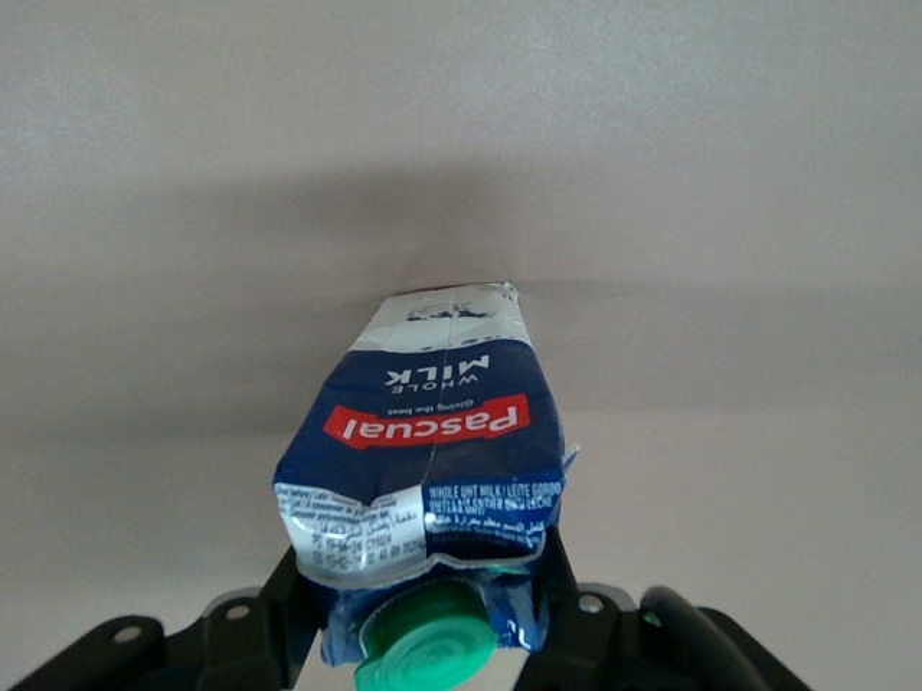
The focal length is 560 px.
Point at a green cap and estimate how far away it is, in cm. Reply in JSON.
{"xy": [430, 639], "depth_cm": 12.3}
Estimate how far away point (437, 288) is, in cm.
31.0
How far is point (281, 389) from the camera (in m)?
0.337
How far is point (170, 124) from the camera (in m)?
0.282
